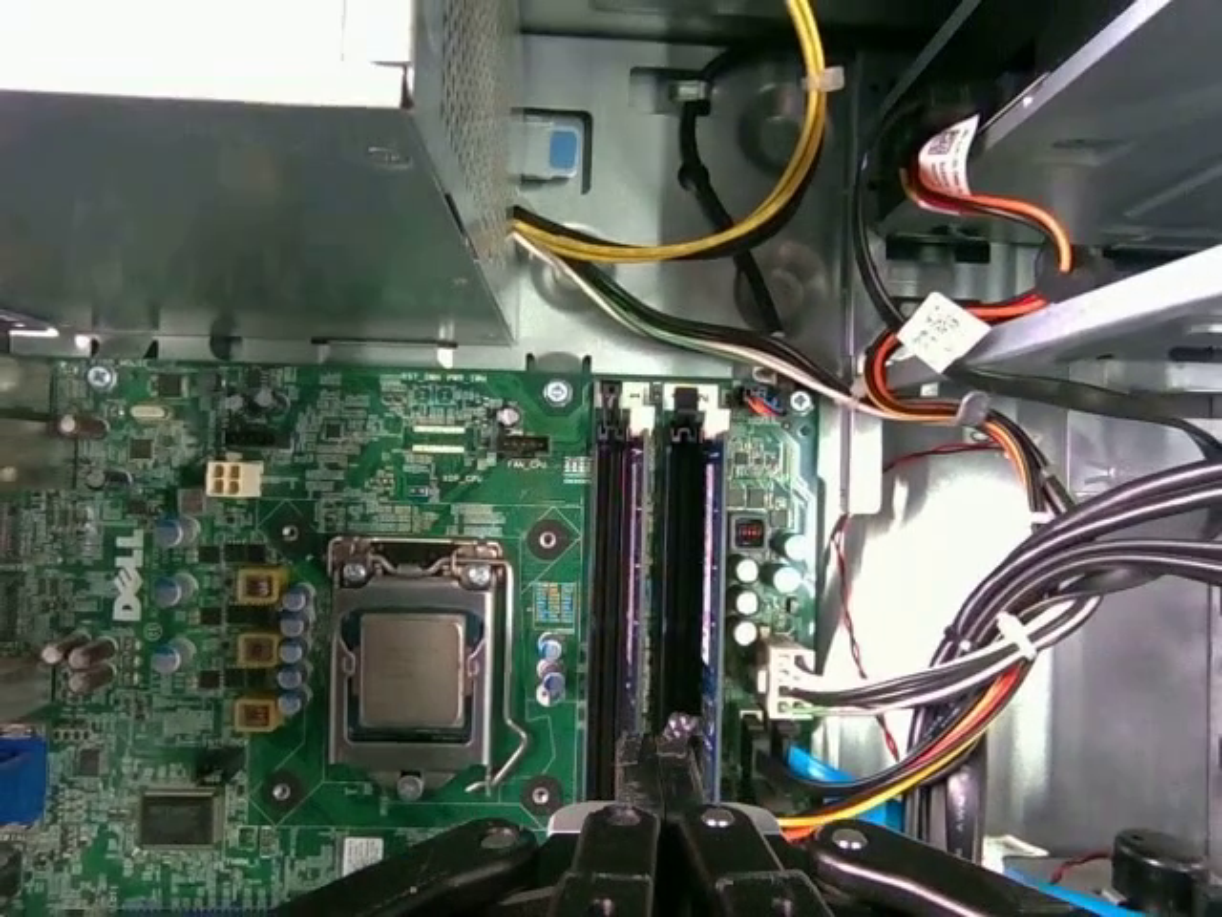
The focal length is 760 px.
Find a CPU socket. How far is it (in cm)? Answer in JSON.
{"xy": [411, 669], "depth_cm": 21.5}
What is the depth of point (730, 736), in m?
0.222
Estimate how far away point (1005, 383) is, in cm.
16.4
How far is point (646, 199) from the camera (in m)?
0.238
